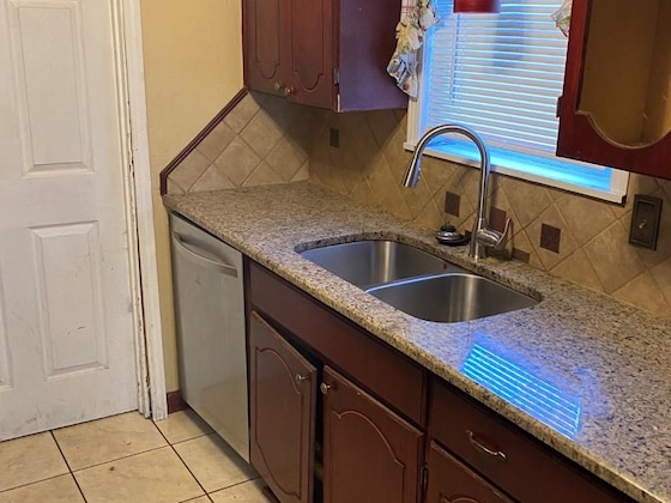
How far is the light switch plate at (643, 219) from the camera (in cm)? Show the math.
Opposite edges: (649, 195), (641, 248)
True size ~ 13.4 cm
Size in the image = sqrt((649 - 641)**2 + (248 - 195)**2) = 54 px
Focal length ~ 750 px
Depth = focal length * true size / size in the image = 750 * 13.4 / 54 = 186.1 cm
